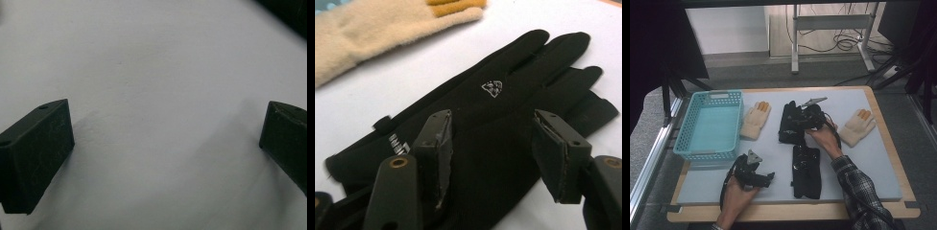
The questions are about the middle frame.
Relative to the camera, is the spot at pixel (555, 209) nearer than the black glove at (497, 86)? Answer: yes
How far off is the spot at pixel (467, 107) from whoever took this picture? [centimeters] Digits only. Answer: 14.2
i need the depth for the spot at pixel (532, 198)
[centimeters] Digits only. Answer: 12.2
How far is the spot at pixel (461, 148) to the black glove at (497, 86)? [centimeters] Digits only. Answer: 5.7
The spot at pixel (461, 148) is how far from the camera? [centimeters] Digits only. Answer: 11.3
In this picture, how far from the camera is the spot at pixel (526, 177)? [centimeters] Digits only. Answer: 10.5
